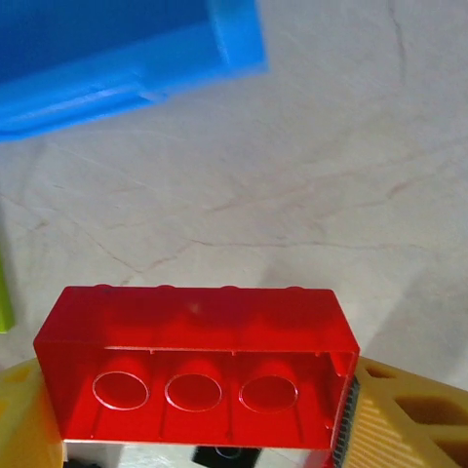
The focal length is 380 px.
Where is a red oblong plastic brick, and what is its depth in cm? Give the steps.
Location: (224, 366)
Opposite edges: (39, 358), (353, 370)
Apparent size = √((353 - 39)² + (370 - 358)²) = 314 px
True size ≈ 6.3 cm
Distance from the camera = focal length · true size / apparent size = 380 · 6.3 / 314 = 7.6 cm
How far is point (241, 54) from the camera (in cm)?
11.0
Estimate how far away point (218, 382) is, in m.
0.078
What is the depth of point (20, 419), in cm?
6.7
